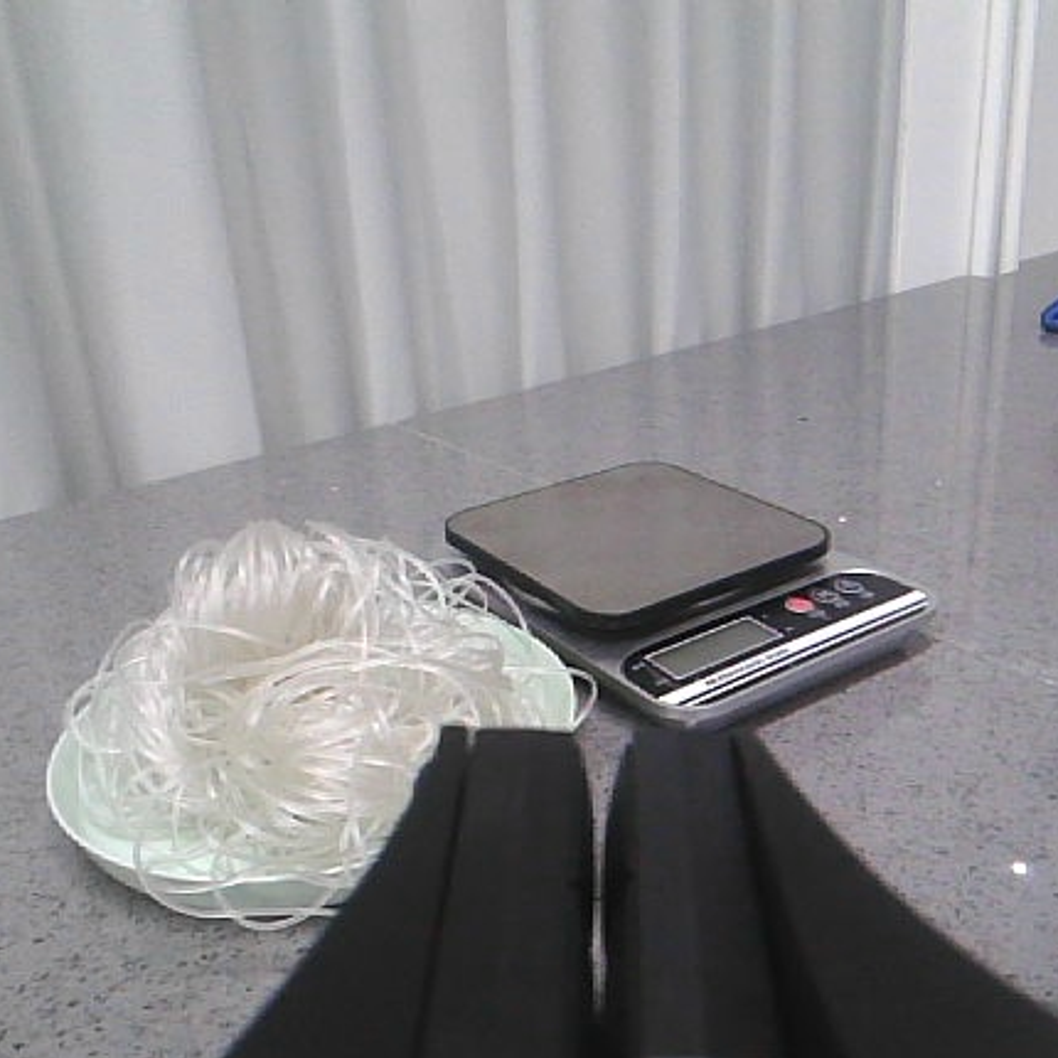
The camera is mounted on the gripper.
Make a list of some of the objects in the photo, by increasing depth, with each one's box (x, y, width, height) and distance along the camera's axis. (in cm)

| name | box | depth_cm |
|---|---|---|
| white noodle bundle | [66, 522, 502, 406] | 36.9 |
| pale green plate | [47, 615, 531, 303] | 46.5 |
| digital kitchen scale | [448, 463, 485, 265] | 48.8 |

